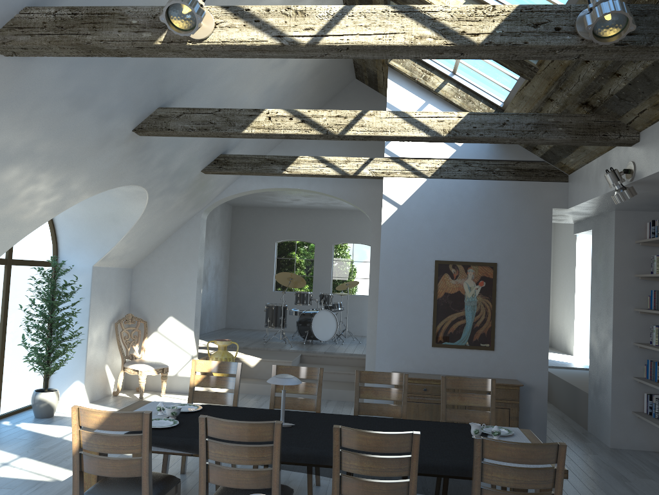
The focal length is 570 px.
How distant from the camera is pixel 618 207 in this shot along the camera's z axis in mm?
6551

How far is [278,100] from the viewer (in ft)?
23.6

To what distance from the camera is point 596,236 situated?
7335 millimetres

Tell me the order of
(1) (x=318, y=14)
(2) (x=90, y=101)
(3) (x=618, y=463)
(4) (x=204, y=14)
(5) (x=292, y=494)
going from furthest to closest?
(3) (x=618, y=463), (2) (x=90, y=101), (5) (x=292, y=494), (1) (x=318, y=14), (4) (x=204, y=14)

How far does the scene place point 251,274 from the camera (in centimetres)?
1375

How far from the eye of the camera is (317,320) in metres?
11.1

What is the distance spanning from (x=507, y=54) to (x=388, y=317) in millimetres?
4242

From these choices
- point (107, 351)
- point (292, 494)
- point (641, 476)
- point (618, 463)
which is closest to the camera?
point (292, 494)

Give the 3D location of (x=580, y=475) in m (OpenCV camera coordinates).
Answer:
(2.44, 2.22, 5.56)

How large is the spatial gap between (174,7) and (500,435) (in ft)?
11.2

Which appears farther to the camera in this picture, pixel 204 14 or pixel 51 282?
pixel 51 282

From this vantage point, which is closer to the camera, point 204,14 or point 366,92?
point 204,14

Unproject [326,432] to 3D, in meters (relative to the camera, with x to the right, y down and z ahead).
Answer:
(-0.02, 1.27, 3.93)

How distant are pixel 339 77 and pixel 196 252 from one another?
331 cm

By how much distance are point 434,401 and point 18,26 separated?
535 cm

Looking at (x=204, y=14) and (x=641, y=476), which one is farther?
(x=641, y=476)

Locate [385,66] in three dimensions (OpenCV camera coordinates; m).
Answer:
(0.71, -2.29, 7.23)

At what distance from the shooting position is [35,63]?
385 centimetres

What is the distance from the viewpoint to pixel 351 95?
849 centimetres

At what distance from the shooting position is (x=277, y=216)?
13760 millimetres

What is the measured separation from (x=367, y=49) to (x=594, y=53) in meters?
1.25

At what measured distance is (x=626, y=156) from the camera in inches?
204

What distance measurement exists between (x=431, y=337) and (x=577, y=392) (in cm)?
252
